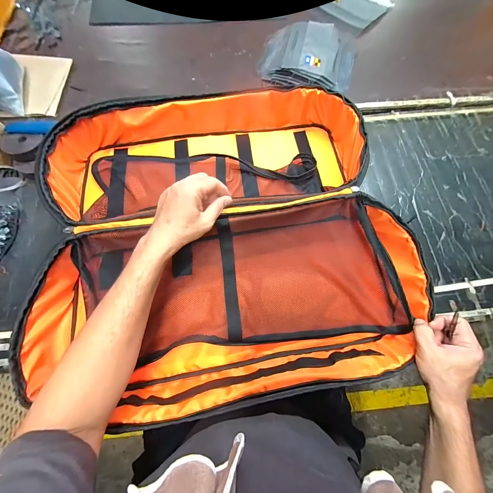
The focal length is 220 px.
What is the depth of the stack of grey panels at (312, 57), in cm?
69.3
